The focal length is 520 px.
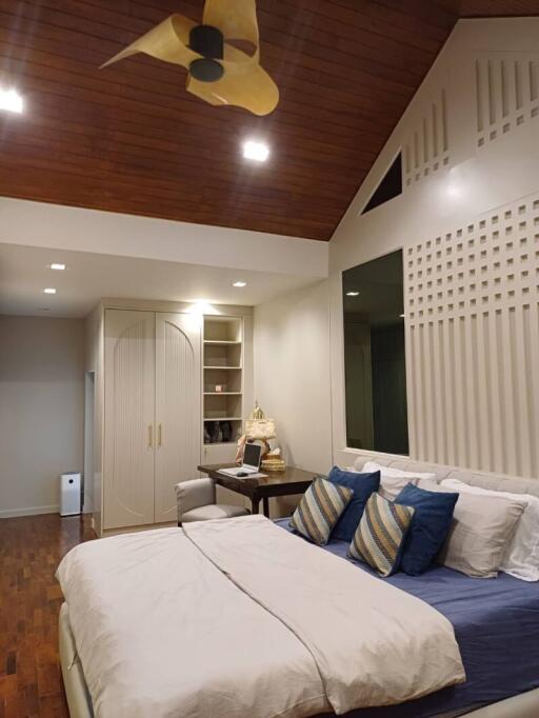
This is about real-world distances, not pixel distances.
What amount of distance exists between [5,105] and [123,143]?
2.46ft

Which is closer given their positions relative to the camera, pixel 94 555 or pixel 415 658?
pixel 415 658

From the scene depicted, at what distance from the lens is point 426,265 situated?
3762 millimetres

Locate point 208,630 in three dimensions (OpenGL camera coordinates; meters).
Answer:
(-0.22, -1.00, -1.93)

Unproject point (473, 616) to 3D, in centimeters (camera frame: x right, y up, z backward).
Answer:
(86, -109, -220)

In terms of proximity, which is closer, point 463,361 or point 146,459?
point 463,361

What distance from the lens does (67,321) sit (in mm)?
7164

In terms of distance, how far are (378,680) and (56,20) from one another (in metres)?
3.58

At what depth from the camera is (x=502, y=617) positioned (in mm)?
2236

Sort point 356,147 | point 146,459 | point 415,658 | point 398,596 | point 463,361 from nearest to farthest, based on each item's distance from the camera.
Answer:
1. point 415,658
2. point 398,596
3. point 463,361
4. point 356,147
5. point 146,459

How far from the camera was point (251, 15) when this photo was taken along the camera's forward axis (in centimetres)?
210

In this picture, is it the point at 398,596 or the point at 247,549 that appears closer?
the point at 398,596

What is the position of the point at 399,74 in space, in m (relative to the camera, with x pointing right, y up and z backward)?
(0.93, 2.04, -3.74)

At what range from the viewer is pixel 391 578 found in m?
2.64

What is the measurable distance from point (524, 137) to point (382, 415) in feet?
7.15

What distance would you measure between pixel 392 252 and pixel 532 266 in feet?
4.36

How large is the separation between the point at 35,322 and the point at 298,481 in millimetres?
4456

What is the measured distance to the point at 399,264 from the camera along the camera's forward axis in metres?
4.07

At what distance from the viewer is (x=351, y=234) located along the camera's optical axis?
470cm

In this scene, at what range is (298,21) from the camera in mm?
3199

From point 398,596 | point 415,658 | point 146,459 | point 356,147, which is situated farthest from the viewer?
point 146,459

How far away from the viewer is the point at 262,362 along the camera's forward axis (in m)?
6.35

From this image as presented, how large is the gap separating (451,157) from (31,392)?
5.79 meters
